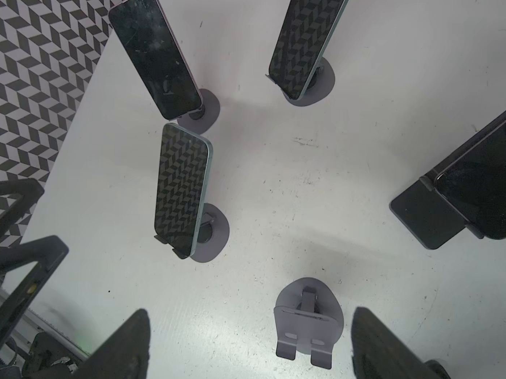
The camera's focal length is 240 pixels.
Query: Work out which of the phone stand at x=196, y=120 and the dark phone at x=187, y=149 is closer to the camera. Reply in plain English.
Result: The nearer to the camera, of the phone stand at x=196, y=120 and the dark phone at x=187, y=149, is the dark phone.
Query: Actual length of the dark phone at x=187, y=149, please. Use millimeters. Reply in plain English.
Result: From one end to the other, the dark phone at x=187, y=149 is roughly 147 mm.
